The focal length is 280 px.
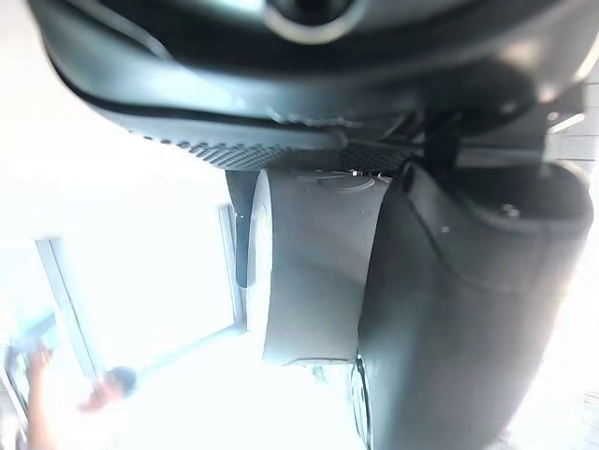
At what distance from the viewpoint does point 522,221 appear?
3.4 cm

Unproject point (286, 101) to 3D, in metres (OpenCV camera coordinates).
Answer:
(-0.004, -0.024, 0.048)

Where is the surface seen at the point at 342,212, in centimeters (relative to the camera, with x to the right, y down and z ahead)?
(0.7, -0.6, 6.5)

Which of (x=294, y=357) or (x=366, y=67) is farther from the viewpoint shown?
(x=294, y=357)

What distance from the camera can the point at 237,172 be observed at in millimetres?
94

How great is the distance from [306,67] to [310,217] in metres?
0.03

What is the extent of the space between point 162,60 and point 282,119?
0.065 ft

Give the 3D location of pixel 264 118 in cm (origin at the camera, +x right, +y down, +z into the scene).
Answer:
(-0.9, -2.2, 5.1)

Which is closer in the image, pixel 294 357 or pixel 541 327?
pixel 541 327

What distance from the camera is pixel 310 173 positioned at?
7.6 cm

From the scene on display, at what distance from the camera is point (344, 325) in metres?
0.07

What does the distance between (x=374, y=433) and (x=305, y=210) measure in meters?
0.06

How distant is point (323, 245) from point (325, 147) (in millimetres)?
22

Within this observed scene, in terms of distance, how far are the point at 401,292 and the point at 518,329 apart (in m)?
0.02

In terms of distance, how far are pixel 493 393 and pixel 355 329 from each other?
33 millimetres

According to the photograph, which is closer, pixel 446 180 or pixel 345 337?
pixel 446 180

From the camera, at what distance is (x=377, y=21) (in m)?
0.04

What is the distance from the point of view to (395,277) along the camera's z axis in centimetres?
5.5

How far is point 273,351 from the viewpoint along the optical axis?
0.221ft

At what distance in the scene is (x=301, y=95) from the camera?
0.05 metres

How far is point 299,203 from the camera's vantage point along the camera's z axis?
0.07m
